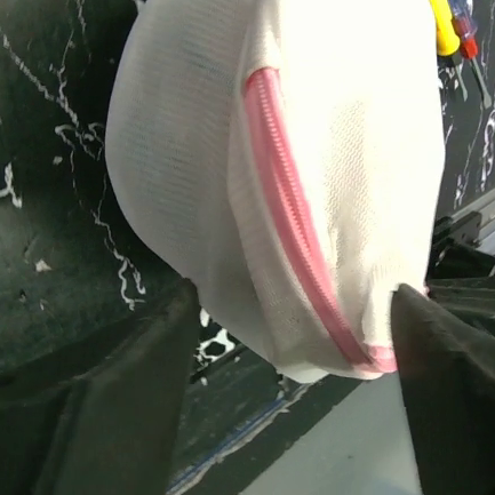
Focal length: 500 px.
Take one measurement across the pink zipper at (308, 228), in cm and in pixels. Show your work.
Physical size ≈ 8.4 cm
Edges: (248, 81), (367, 372)
Apparent size = √((367 − 248)² + (372 − 81)²) = 314 px
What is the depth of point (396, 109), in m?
0.157
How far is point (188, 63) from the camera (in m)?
0.144
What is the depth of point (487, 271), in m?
0.474
